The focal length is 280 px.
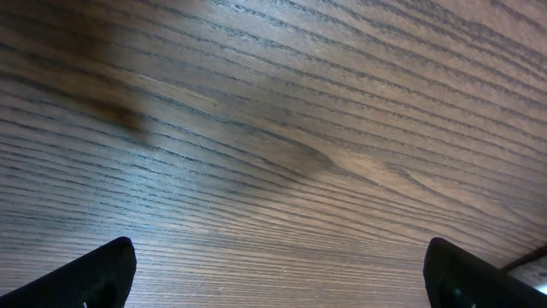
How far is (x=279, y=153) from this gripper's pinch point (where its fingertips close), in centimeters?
5.3

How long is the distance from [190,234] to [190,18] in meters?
0.10

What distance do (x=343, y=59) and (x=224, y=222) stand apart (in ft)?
0.33

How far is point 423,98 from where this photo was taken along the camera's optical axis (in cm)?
14.2

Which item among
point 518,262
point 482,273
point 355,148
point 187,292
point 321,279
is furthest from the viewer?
point 518,262

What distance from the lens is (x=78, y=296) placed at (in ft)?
0.22

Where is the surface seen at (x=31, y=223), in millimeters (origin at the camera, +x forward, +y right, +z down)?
(119, -105, 30)

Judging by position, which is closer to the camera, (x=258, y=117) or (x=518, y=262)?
(x=258, y=117)

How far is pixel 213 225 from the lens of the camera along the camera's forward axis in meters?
0.15

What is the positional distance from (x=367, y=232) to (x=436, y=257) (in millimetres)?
108

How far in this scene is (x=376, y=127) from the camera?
14.4 centimetres

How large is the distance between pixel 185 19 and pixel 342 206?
13.0 cm

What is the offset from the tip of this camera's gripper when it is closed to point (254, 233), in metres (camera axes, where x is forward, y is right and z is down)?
(0.065, -0.011, 0.012)

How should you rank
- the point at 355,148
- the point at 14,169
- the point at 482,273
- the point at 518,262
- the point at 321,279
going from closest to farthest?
the point at 482,273 → the point at 14,169 → the point at 355,148 → the point at 321,279 → the point at 518,262

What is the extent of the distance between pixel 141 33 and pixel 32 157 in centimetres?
6.4

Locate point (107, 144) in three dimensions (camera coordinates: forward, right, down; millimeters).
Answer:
(110, -67, -4)

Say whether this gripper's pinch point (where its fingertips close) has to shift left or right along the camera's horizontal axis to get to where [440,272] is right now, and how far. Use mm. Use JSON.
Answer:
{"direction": "right", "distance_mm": 52}

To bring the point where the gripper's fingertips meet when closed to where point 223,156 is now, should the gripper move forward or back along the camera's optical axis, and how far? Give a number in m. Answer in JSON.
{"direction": "forward", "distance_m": 0.032}

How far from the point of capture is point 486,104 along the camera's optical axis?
0.517 feet

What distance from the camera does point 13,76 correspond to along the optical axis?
0.294ft

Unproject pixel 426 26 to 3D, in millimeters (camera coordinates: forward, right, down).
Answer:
(121, 67, -56)

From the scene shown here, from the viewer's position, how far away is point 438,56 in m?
0.13

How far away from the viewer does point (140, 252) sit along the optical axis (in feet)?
0.47

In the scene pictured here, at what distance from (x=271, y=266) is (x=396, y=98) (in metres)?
0.13

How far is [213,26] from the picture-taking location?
98mm

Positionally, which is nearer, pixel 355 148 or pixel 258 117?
pixel 258 117
